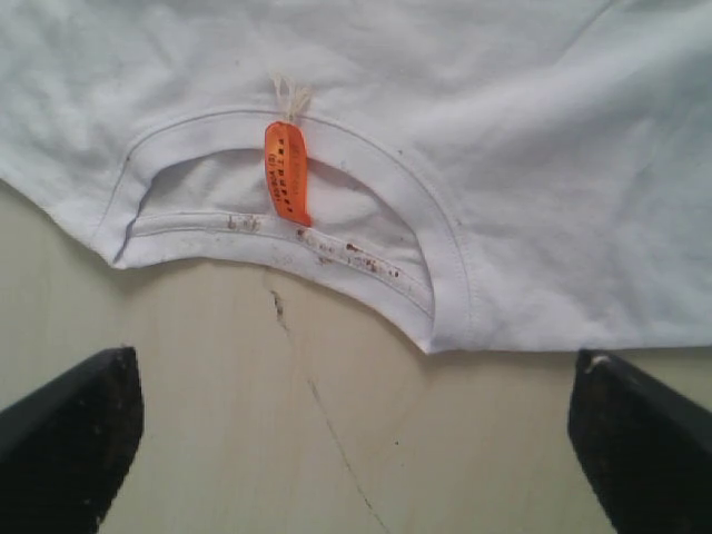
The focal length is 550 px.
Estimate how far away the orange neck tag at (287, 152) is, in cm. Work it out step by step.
Real size ~ 1.9 cm
Endpoints: (264, 153), (306, 152)
Size in pixels = sqrt((306 - 264)**2 + (153 - 152)**2) = 42 px
Depth = focal length * real size / size in pixels = 550 * 1.9 / 42 = 24.9 cm
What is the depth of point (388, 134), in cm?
24.8
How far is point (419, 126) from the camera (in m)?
0.243
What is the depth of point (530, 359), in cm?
25.3
